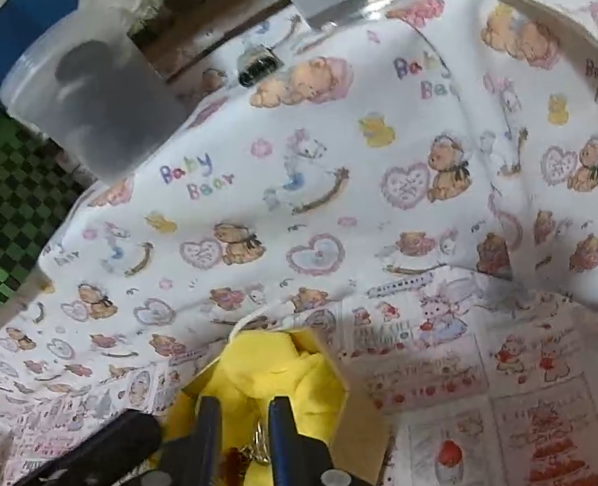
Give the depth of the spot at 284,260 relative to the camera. The spot at 284,260 sits about 23.7 centimetres away.
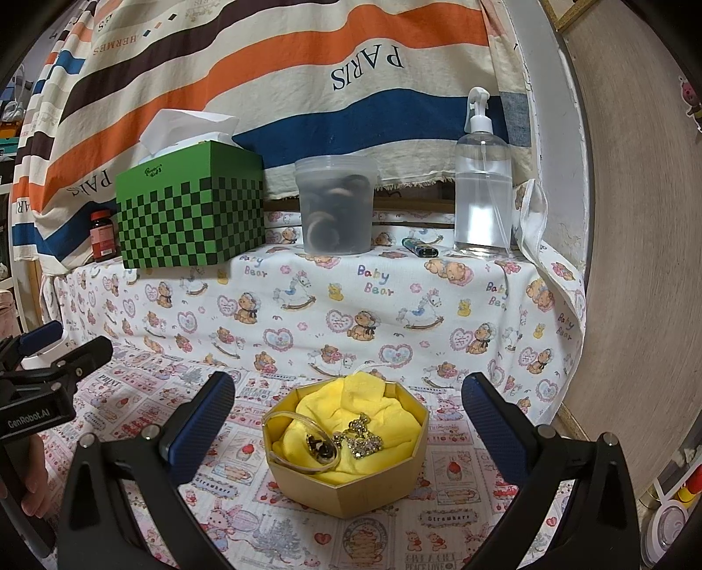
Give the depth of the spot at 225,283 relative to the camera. The spot at 225,283 sits about 28.1 centimetres away.
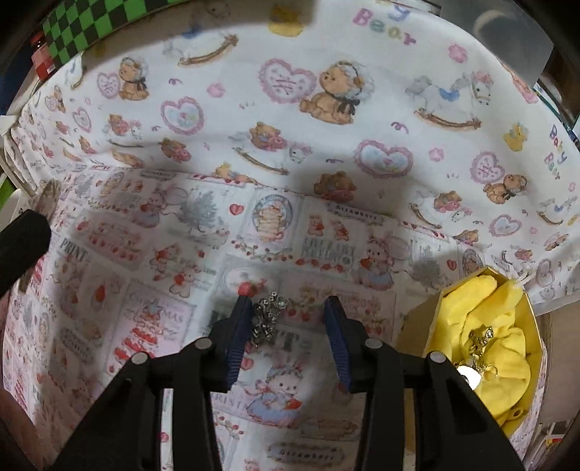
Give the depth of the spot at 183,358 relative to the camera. The spot at 183,358 sits about 6.8 centimetres away.
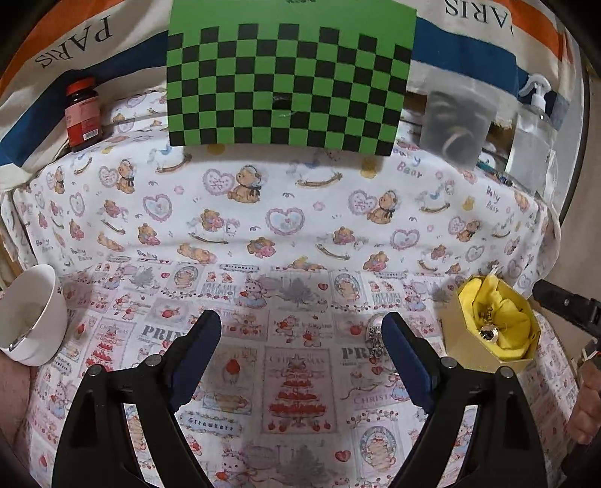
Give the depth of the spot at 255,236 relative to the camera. The spot at 255,236 sits about 23.0 centimetres away.
